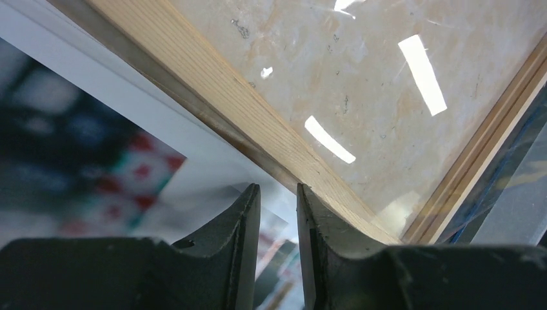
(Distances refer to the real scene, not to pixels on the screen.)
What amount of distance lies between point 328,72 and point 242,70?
0.054 meters

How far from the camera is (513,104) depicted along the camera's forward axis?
11.71 inches

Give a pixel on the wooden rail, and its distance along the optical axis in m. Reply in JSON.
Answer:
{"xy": [258, 110], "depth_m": 0.121}

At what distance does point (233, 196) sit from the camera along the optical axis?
0.483 ft

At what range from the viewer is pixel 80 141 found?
102 millimetres

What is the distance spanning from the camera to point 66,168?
10.2 centimetres

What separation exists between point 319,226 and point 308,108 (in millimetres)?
87

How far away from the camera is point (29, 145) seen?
0.094m

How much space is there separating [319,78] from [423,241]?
216mm

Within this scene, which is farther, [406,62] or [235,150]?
[406,62]

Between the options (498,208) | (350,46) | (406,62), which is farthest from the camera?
(498,208)

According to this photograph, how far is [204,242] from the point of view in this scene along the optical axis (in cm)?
7.4

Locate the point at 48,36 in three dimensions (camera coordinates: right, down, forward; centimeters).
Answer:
(-7.3, -3.8, 8.8)

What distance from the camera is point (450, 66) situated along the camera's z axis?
226mm

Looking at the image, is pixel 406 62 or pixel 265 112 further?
pixel 406 62

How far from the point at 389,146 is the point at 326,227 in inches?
5.94

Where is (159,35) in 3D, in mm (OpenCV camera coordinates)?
(-39, -39, 90)

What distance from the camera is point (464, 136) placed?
283 mm
